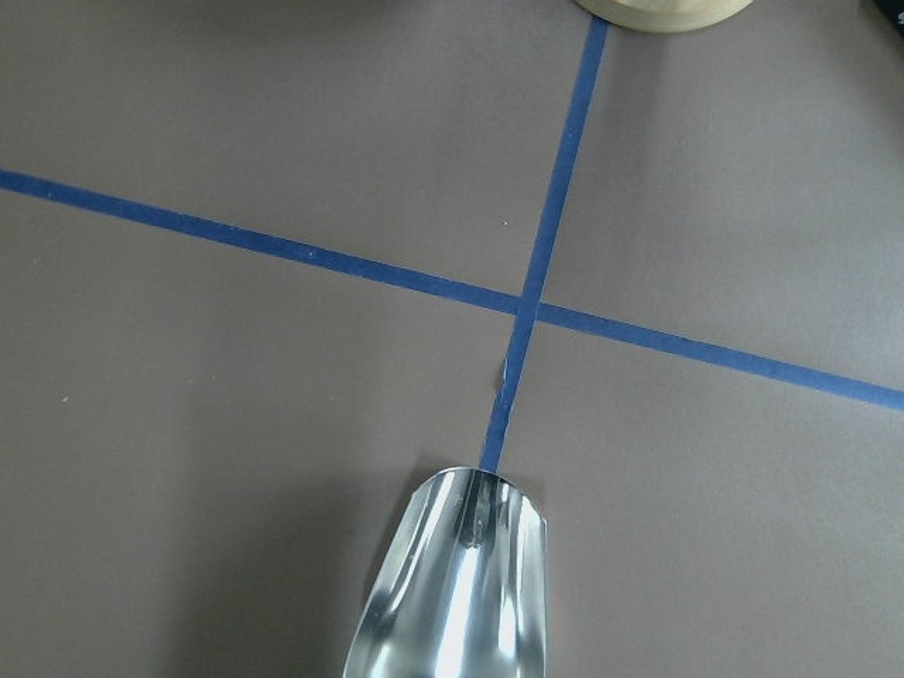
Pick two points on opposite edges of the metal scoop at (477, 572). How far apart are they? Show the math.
Real size ≈ 8.4 cm
Edge pixels: (379, 572), (544, 572)
Size in pixels = 544 − 379 = 165 px
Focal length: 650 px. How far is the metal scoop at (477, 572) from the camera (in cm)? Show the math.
Distance from the camera = focal length × real size / size in pixels = 650 × 8.4 / 165 = 33.1 cm
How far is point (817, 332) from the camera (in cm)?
35.1
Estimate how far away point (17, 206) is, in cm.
34.0
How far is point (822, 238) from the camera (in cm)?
35.0
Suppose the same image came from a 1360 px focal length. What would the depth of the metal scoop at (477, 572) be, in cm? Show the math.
Distance from the camera = focal length × real size / size in pixels = 1360 × 8.4 / 165 = 69.2 cm
